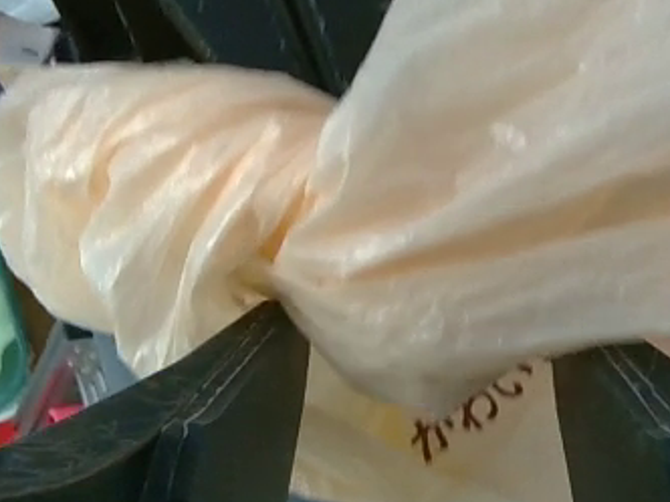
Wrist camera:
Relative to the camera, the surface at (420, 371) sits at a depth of 11.9cm.
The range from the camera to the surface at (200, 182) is 12.6cm.
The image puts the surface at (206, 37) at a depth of 12.7cm.
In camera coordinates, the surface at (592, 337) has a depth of 11.1cm.
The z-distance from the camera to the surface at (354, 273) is 11.7cm.
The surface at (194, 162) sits 12.8cm from the camera.
